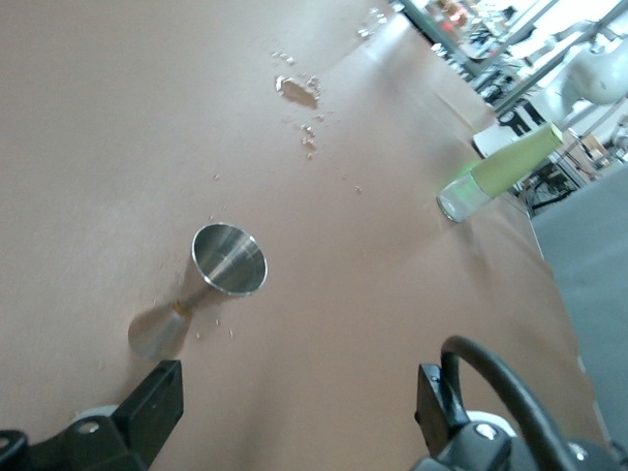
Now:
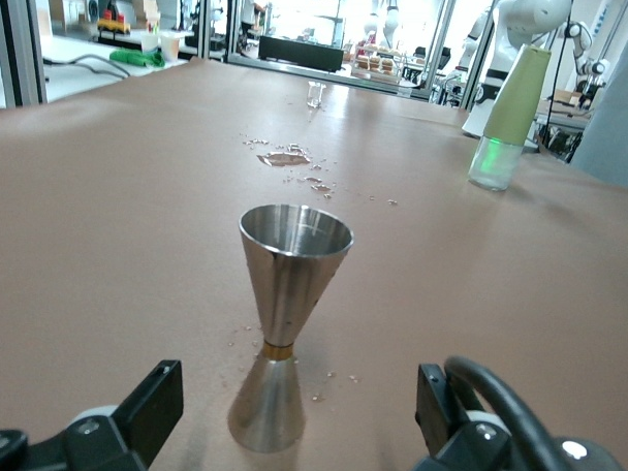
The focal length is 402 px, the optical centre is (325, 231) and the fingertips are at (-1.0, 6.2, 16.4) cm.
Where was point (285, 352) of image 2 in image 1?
[187, 314]
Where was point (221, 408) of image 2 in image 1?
[130, 312]
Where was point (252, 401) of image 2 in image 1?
[151, 325]
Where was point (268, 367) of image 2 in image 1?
[171, 315]
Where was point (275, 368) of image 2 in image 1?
[176, 318]
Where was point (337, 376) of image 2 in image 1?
[221, 326]
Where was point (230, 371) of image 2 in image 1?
[149, 288]
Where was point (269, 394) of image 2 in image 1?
[164, 329]
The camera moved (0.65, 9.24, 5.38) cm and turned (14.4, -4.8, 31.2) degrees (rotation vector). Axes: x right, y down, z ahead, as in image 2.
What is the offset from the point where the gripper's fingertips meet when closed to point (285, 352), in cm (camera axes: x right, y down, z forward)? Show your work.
Match in image 1: (187, 314)
Lens distortion: small
Without the rotation = (187, 314) rotated by (-14.4, 4.8, -31.2) degrees = (306, 478)
Parallax in y = 478 - 352 = 126 px
Pixels from centre = 478 - 231 = 247 px
Depth = (focal length * move down - pixels from centre * move ahead) / parallax = (402 * 9.24 - 247 * 5.38) / 126 = (3714.48 - 1328.86) / 126 = 2385.62 / 126 = 18.9 cm
Right of the camera = (x - centre x) * depth / focal length = (285 - 325) * 18.9 / 402 = -1.9 cm
Down from the camera = (y - centre y) * depth / focal length = (352 - 231) * 18.9 / 402 = 5.7 cm
From the fingertips = (right, down, depth) - fingertips = (-1.9, 5.7, 18.9) - (-1.0, 6.2, 16.4) = (-0.9, -0.5, 2.5) cm
If I closed now, would that point be between the fingertips? no
